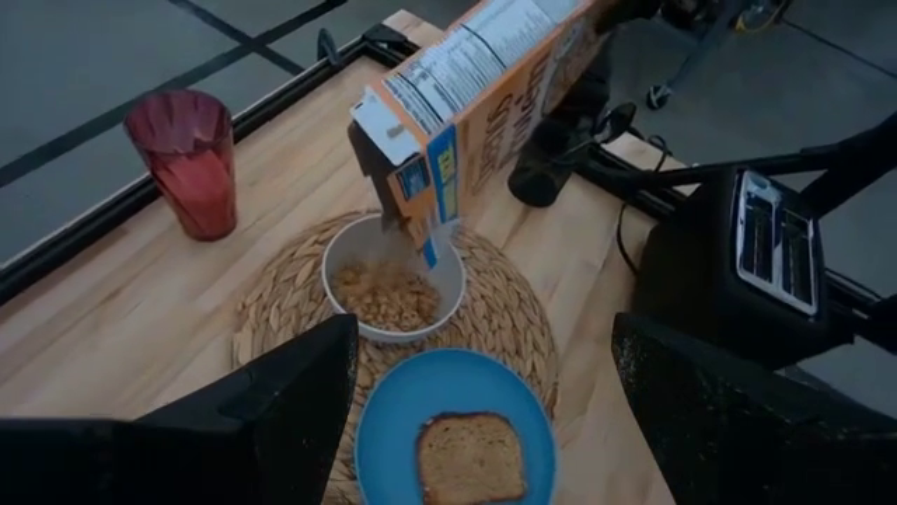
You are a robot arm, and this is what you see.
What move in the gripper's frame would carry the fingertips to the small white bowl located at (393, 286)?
left: 3.0 inches / down: 5.7 inches / forward: 14.2 inches
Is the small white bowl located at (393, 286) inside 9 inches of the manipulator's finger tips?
nope
